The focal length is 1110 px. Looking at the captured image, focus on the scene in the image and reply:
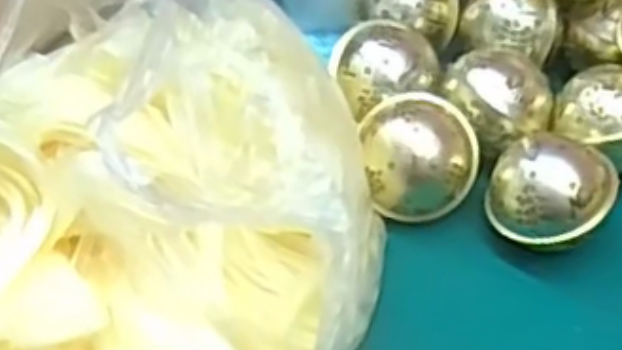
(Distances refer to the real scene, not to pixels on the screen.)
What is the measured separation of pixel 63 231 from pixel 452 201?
0.198m

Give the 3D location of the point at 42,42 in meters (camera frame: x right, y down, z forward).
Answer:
(-0.138, -0.068, 0.575)

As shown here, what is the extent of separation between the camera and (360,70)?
1.978ft

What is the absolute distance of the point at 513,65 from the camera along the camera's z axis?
23.75 inches

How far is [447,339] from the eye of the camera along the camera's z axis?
0.546 m

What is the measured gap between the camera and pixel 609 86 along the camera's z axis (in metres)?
0.588

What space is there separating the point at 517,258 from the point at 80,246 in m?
0.221

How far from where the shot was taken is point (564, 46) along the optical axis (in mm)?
650

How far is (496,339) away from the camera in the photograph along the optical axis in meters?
0.547

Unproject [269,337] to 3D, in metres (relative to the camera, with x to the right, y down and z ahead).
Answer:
(-0.019, 0.074, 0.503)

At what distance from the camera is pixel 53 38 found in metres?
0.578

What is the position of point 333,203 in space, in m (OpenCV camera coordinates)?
(0.010, 0.013, 0.495)

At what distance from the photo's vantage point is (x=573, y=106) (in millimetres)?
589

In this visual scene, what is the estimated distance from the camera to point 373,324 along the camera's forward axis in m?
0.546

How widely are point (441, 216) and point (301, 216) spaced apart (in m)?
0.108
